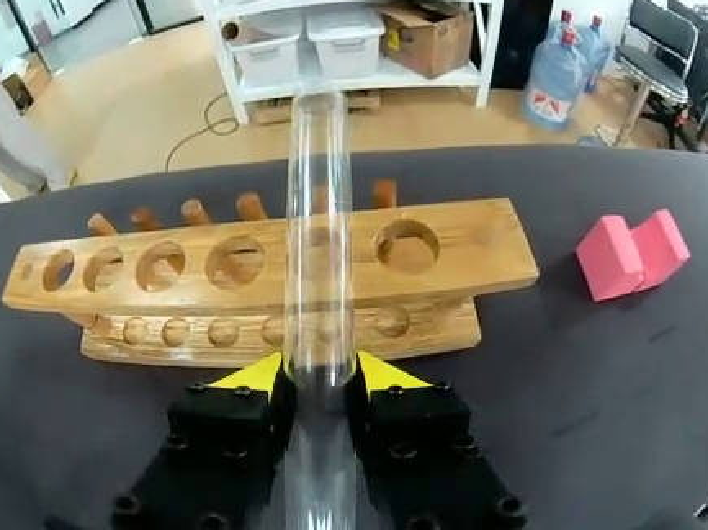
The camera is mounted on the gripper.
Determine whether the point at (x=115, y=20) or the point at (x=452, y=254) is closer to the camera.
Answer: the point at (x=452, y=254)
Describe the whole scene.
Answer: A black gripper with yellow parts holds a clear tube over a dark table. A wooden rack with round holes and a pink notched block sit on the table. Behind it are a white shelf with bins and a cardboard box, large water bottles and a chair.
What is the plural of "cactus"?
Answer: Cacti or cactuses.
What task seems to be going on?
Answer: The gripper seems to be handling a clear tube near a wooden rack, perhaps to place it there.
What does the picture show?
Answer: A gripper holds a clear tube in front of a wooden rack on a dark table, with a pink block to the right.
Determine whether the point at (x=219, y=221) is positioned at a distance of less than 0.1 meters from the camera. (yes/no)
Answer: no
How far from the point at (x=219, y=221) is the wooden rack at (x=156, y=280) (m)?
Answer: 0.122 meters
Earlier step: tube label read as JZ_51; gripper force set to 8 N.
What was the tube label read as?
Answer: The tube label was read as JZ_51.
